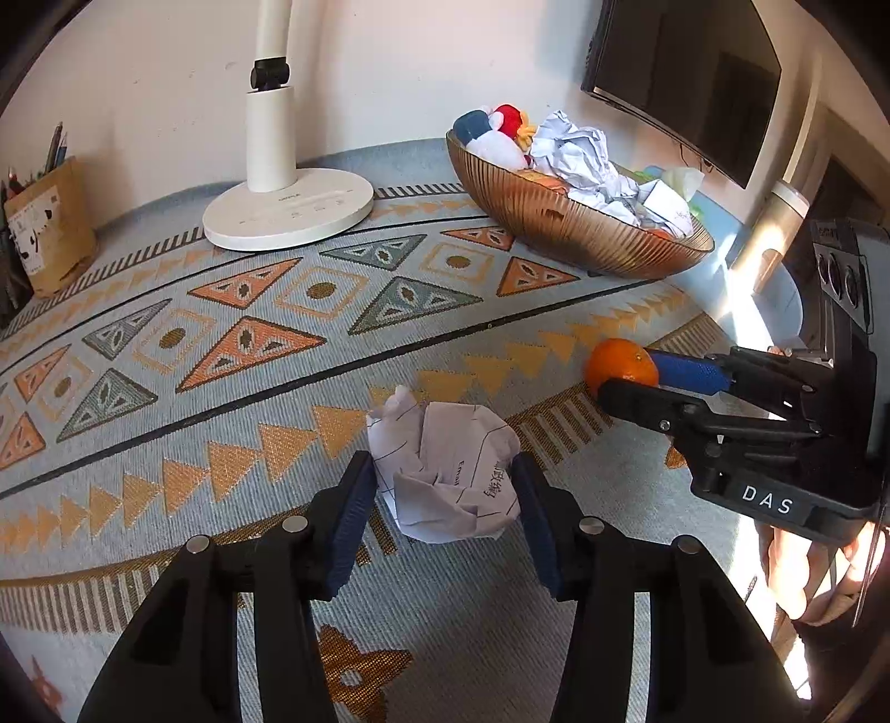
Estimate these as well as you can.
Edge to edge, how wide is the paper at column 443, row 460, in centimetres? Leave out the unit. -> 4.5
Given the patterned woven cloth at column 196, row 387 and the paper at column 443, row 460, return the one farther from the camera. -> patterned woven cloth
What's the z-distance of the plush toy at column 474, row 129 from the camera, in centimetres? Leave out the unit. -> 25.1
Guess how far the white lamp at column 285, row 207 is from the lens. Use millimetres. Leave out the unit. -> 237
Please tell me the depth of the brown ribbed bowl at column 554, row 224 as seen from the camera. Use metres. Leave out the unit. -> 0.198
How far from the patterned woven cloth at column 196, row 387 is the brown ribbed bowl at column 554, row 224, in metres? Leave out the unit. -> 0.231
